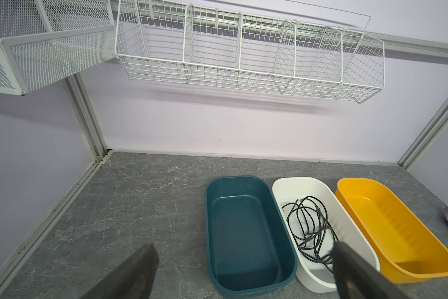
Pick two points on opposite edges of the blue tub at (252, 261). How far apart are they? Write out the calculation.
Physical size ≈ 24.7 cm
Opposite edges: (234, 176), (258, 295)
Size in the image = √((258 - 234)² + (295 - 176)²) = 121 px
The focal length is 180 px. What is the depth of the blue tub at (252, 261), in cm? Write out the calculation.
Depth = focal length × physical size / size in the image = 180 × 24.7 / 121 = 36.7 cm
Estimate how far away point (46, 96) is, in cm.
41.8
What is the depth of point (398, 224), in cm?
46.5
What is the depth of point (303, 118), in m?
0.617
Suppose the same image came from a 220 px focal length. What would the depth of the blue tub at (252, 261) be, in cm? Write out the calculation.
Depth = focal length × physical size / size in the image = 220 × 24.7 / 121 = 44.9 cm
